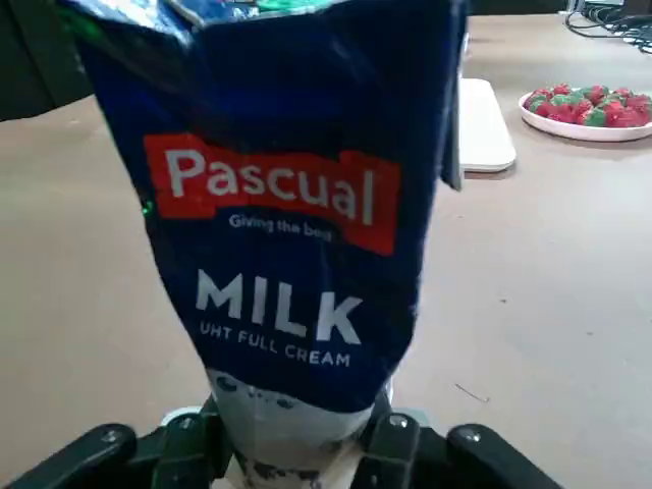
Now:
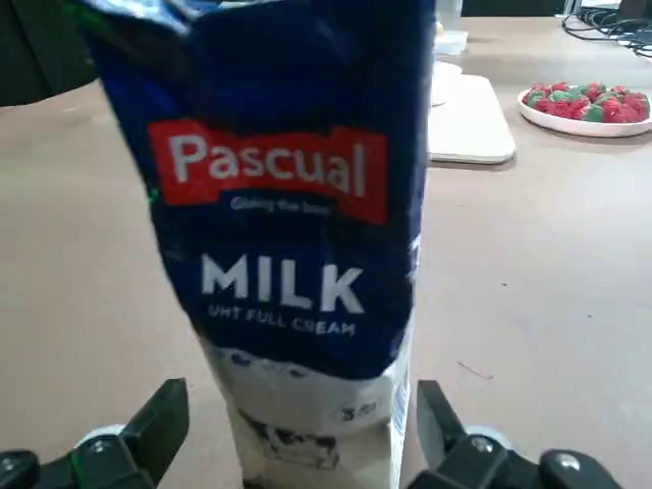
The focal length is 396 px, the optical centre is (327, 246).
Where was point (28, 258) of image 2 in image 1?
[29, 278]
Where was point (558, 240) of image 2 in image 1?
[558, 253]
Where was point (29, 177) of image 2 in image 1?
[31, 193]
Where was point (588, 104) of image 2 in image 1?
[590, 108]
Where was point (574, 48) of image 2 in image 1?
[577, 46]
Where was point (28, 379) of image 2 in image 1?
[27, 405]
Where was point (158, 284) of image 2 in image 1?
[156, 304]
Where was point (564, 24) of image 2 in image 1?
[568, 22]
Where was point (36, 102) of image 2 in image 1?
[38, 115]
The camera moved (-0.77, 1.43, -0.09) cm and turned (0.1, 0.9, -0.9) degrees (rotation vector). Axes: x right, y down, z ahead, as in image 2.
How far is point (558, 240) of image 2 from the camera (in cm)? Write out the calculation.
Match in image 1: (558, 253)
Lens distortion: small
With the camera's turn undone = (558, 253) rotated by (-0.1, -0.9, 0.9) degrees = (550, 257)
Disparity in y = 257 − 240 = 17 px
Pixels from centre = 257 − 246 = 11 px
Depth = (focal length × move down − pixels from centre × move ahead) / disparity = (396 × 1.43 − 11 × (-0.09)) / 17 = (566.28 − (-0.99)) / 17 = 567.27 / 17 = 33.4 cm
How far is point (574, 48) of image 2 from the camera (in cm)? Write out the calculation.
Match in image 1: (577, 46)
Lens distortion: small
With the camera's turn undone = (577, 46) rotated by (-0.1, -0.9, 0.9) degrees = (571, 53)
Disparity in y = 53 − 48 = 5 px, too small to triangulate
Estimated depth ≈ 96.8 cm
